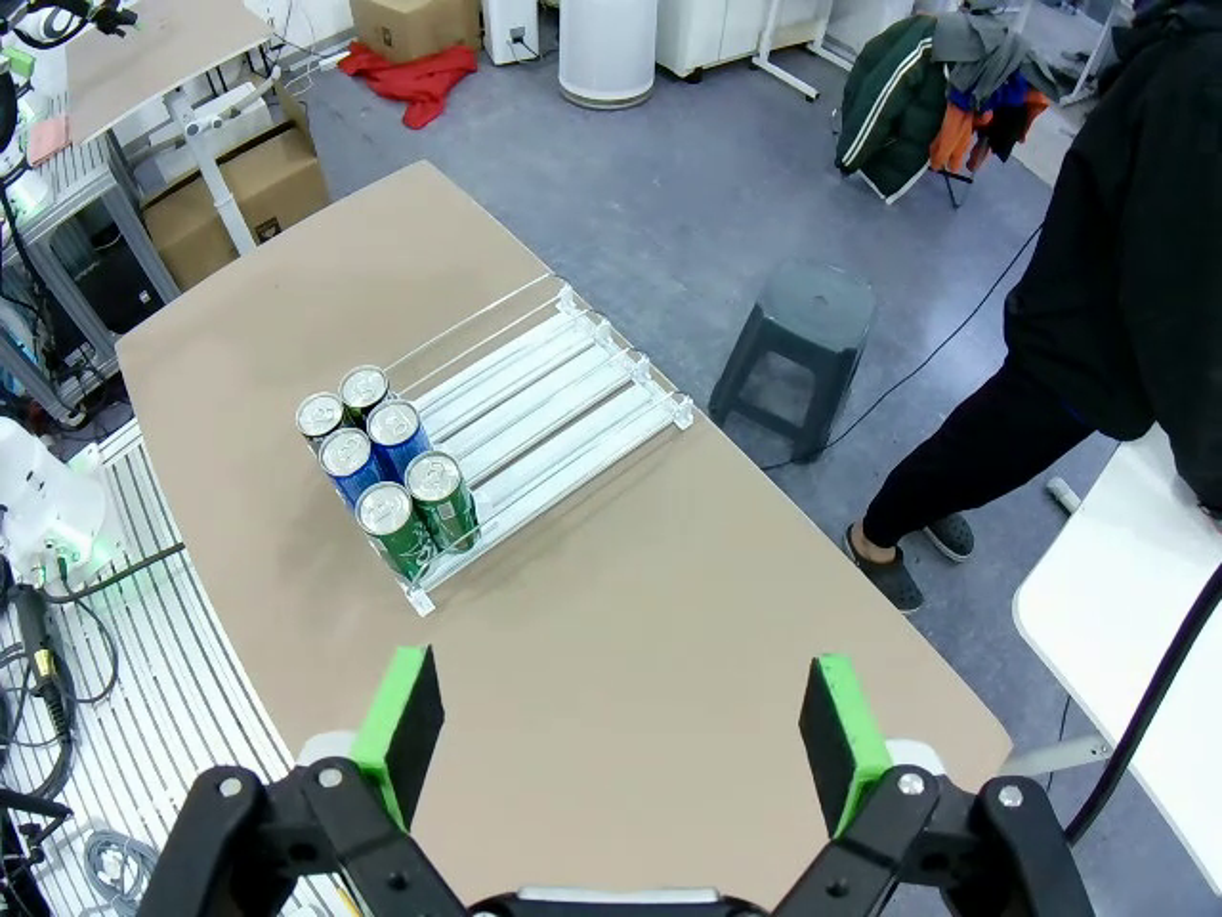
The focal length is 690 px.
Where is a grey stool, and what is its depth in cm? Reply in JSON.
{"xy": [806, 325], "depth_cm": 147.5}
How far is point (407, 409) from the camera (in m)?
0.636
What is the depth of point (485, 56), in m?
2.722
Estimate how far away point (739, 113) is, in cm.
253.0
